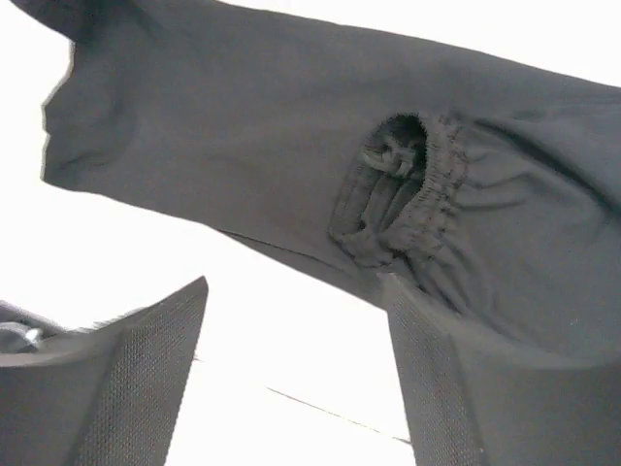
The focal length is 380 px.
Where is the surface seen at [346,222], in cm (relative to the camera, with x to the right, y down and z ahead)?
(3.4, -1.5, 35.5)

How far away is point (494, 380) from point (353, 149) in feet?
1.008

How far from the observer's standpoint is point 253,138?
35.7cm

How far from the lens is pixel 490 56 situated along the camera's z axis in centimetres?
33.6

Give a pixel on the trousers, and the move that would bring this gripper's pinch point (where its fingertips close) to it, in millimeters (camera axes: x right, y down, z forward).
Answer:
(242, 126), offset (-58, -122, 208)

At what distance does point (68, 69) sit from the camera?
0.365 meters

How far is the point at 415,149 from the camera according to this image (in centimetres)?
33.2

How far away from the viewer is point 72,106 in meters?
0.368

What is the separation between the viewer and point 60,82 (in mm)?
367

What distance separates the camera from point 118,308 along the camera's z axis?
0.382 metres

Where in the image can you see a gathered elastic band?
[432,190]

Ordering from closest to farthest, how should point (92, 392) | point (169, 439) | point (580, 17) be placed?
1. point (92, 392)
2. point (169, 439)
3. point (580, 17)

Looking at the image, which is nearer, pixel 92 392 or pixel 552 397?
pixel 552 397

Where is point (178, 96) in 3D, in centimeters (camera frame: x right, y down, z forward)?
(-12.6, -13.5, 36.0)

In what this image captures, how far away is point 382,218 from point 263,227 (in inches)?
4.42

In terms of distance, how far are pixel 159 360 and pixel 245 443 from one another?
1.070ft

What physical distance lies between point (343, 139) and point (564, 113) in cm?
19.8

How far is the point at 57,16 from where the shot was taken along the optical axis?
0.331 metres

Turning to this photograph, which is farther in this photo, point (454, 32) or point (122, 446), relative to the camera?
point (454, 32)
